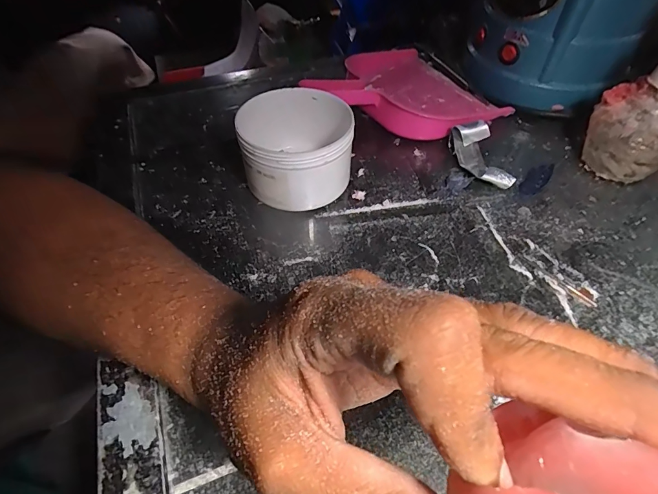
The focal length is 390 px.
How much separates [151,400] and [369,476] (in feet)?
0.55

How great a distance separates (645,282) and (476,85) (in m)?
0.26

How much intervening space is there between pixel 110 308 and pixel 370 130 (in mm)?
300

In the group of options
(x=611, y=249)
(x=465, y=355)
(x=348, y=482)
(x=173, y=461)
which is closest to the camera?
(x=465, y=355)

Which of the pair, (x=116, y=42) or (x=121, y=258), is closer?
(x=121, y=258)

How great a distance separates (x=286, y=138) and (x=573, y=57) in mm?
284

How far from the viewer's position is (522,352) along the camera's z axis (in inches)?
3.67

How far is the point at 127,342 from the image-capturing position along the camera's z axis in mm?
183

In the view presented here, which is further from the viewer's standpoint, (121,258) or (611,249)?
(611,249)

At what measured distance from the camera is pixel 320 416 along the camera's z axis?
11.8cm

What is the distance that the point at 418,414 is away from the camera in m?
0.08

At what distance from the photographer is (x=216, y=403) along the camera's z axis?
0.14m

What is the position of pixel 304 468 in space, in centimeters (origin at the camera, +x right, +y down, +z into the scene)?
(-0.7, 6.3, 11.0)

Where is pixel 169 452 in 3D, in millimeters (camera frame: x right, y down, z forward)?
(-85, 109, 207)

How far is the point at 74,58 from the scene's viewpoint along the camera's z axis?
907 millimetres

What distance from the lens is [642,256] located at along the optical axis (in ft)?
0.96

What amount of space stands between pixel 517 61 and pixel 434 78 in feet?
0.30

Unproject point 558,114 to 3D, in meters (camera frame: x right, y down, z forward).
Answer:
(0.236, -0.137, 0.399)

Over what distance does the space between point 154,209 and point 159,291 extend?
0.15 m

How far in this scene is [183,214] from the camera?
317 millimetres

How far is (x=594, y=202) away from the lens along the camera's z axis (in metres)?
0.33

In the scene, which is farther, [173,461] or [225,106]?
[225,106]

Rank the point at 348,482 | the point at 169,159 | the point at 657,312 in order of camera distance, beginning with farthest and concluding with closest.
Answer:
the point at 169,159
the point at 657,312
the point at 348,482
